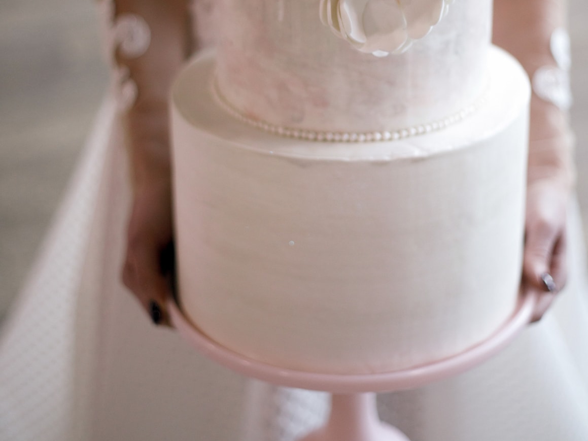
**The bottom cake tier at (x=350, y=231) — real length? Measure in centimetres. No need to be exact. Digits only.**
20

